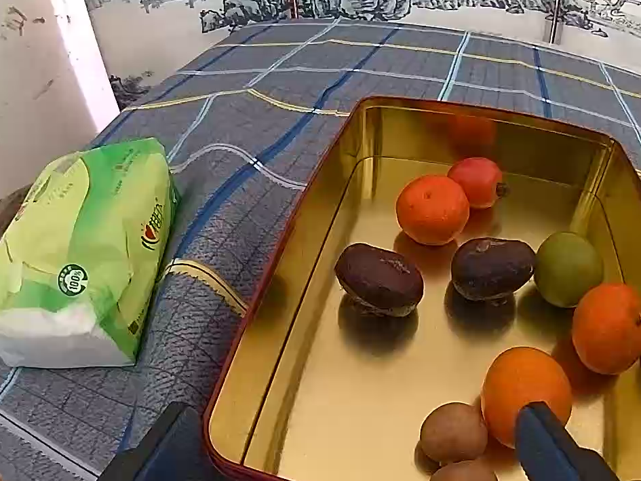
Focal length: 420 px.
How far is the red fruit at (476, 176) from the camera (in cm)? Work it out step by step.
Real span ≈ 3.2 cm
Endpoints: (463, 158), (495, 201)
Span in pixels = √((495 - 463)² + (201 - 158)²) = 54 px
Distance = focal length · real span / span in pixels = 420 · 3.2 / 54 = 24.9 cm
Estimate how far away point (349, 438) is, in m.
0.162
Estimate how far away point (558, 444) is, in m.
0.085
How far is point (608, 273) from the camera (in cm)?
21.5
